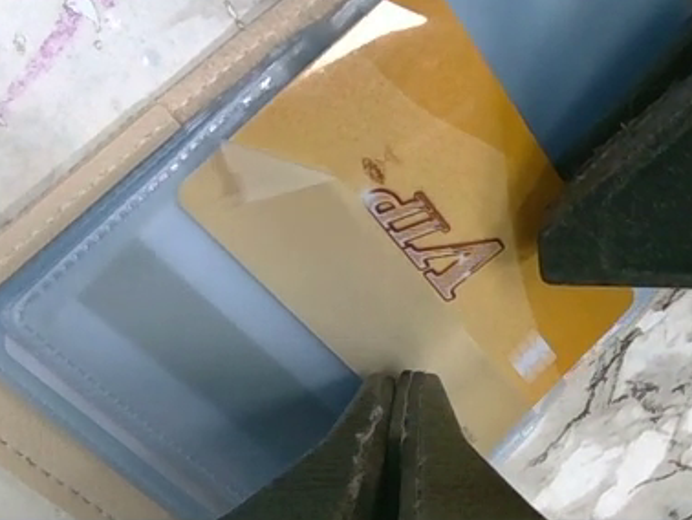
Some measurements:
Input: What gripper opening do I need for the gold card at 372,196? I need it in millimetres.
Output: Around 55 mm across.
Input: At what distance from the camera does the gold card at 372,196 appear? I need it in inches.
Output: Depth: 5.5 in.
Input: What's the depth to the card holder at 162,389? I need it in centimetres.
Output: About 13.9 cm.
